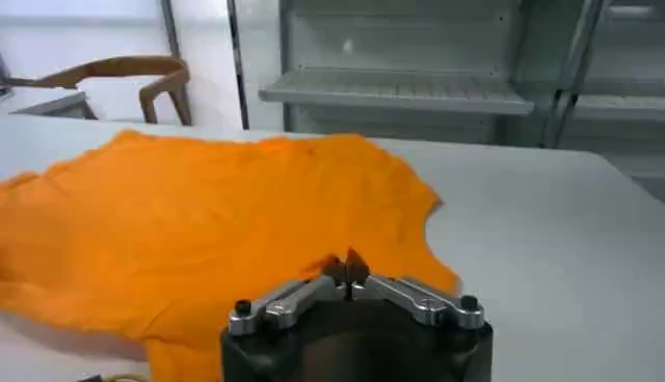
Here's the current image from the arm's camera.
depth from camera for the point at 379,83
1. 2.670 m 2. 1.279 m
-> 2. 1.279 m
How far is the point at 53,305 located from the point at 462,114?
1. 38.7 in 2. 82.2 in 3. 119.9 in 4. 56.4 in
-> 4. 56.4 in
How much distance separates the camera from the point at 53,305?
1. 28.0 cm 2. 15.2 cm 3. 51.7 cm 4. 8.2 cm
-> 1. 28.0 cm
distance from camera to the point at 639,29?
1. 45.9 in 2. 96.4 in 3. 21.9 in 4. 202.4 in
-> 1. 45.9 in
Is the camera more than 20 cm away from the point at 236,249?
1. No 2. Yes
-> 2. Yes
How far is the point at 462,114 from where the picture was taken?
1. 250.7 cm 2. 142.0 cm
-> 2. 142.0 cm
